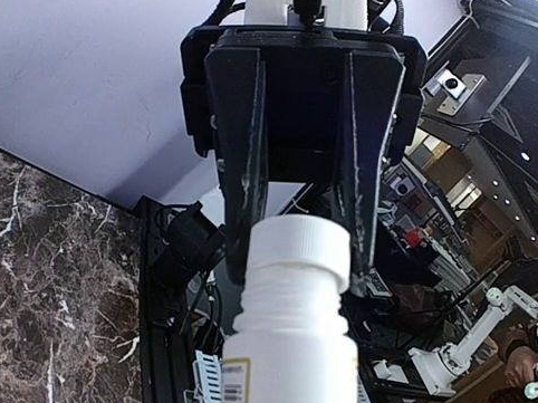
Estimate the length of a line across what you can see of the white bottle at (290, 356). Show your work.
True span ≈ 3.1 cm
Opposite edges: (223, 356), (356, 356)
Span in the image = 356 − 223 = 133 px
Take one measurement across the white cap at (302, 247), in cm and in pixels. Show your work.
True span ≈ 2.5 cm
Opposite edges: (251, 234), (350, 259)
Span in the image = √((350 − 251)² + (259 − 234)²) = 102 px
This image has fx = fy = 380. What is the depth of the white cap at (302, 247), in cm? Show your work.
Distance = focal length × true span ÷ span in the image = 380 × 2.5 ÷ 102 = 9.3 cm
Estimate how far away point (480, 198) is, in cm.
528.7
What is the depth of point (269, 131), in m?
0.160
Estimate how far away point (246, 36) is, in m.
0.135
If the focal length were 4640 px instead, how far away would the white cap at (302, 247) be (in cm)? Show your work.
Distance = focal length × true span ÷ span in the image = 4640 × 2.5 ÷ 102 = 113.7 cm
